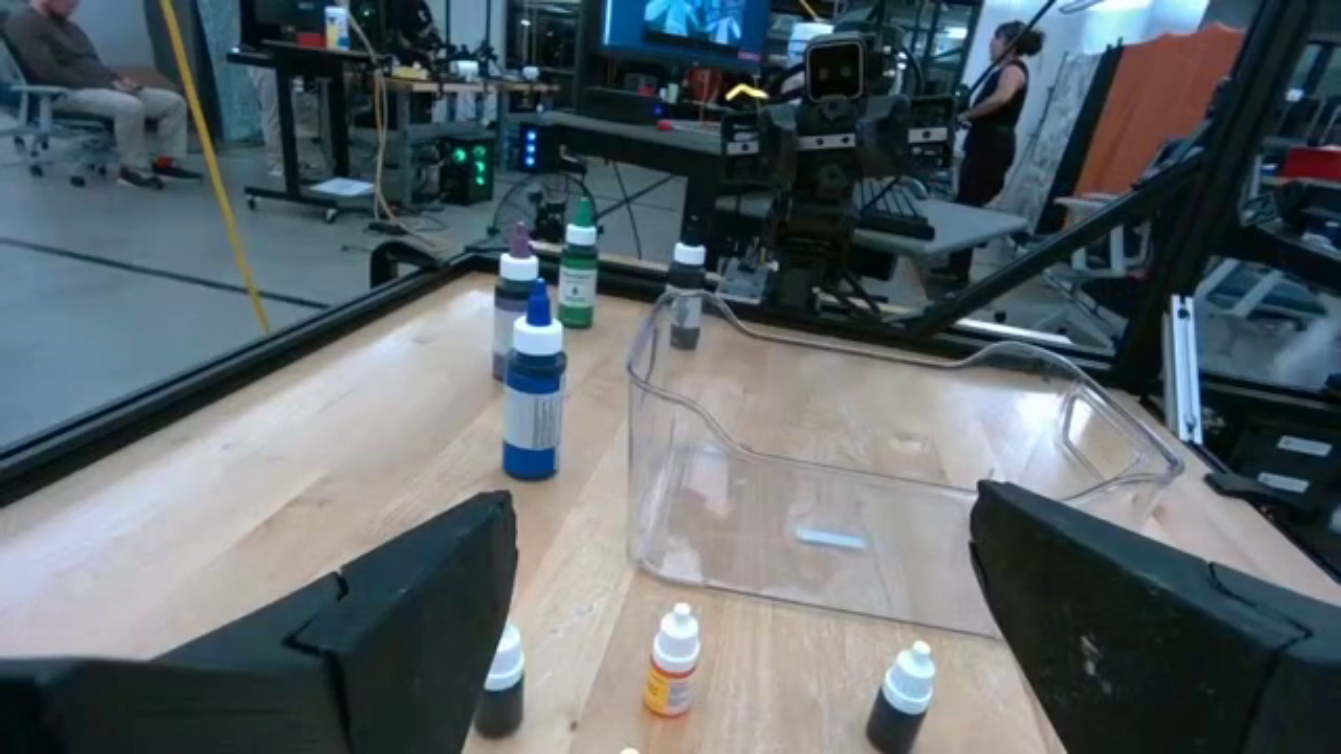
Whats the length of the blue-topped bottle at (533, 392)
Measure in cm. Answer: 11.5 cm
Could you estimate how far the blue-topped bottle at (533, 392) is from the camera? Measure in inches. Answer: 14.8 in
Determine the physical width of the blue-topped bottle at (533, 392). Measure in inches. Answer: 1.2 in
